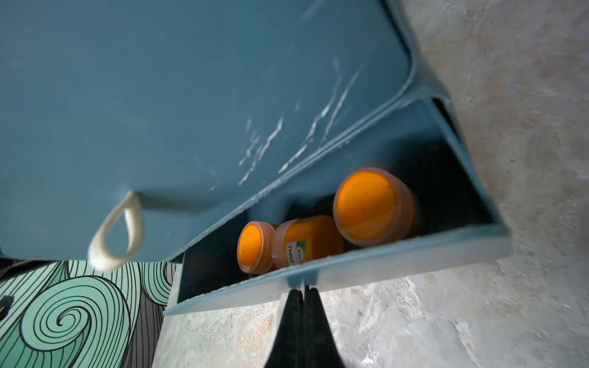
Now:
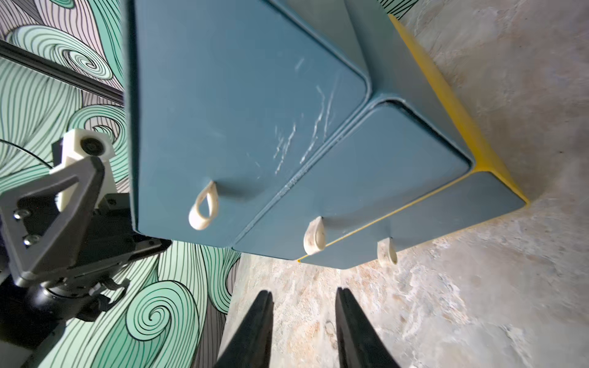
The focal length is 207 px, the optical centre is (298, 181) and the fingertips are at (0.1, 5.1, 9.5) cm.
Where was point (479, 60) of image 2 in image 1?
[446, 58]
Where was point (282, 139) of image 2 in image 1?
[257, 139]
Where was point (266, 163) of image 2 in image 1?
[226, 171]
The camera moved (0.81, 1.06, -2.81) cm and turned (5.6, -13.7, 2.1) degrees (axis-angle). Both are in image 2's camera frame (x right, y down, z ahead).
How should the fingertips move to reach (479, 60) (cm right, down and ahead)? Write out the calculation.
Same point in image 1: (446, 58)
Lens distortion: small
Corrected for the turn = (446, 58) rotated by (-5.6, 13.7, -2.1) degrees = (519, 53)
Parallax in x = 519 - 479 = 40 px
Pixels from centre = 519 - 298 = 221 px
Depth = (focal length · move right - pixels from centre · move ahead) / parallax = (207 · 0.81 - 221 · (-2.81)) / 40 = (167.67 - (-621.01)) / 40 = 788.68 / 40 = 19.7 cm
Right of the camera ≈ 17.2 cm
Down from the camera ≈ -10.8 cm
From the fingertips = (right, down, depth) - fingertips = (17.2, -10.8, 19.7) - (0.1, 5.1, 9.5) = (17.1, -15.9, 10.2) cm
Would the fingertips close on that exact spot? no
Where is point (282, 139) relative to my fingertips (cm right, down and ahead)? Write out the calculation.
Same point in image 1: (257, 139)
Lens distortion: small
Corrected for the turn = (257, 139) rotated by (-5.6, 13.7, -2.1) degrees = (306, 161)
Parallax in x = 306 - 282 = 24 px
Pixels from centre = 306 - 298 = 8 px
Depth = (focal length · move right - pixels from centre · move ahead) / parallax = (207 · 0.81 - 8 · (-2.81)) / 24 = (167.67 - (-22.48)) / 24 = 190.15 / 24 = 7.9 cm
Right of the camera = (x - centre x) · depth / focal length = (282 - 298) · 7.9 / 207 = -0.6 cm
Down from the camera = (y - centre y) · depth / focal length = (139 - 181) · 7.9 / 207 = -1.6 cm
From the fingertips = (right, down, depth) - fingertips = (-0.6, -1.6, 7.9) - (0.1, 5.1, 9.5) = (-0.7, -6.7, -1.6) cm
Would the fingertips close on that exact spot? no
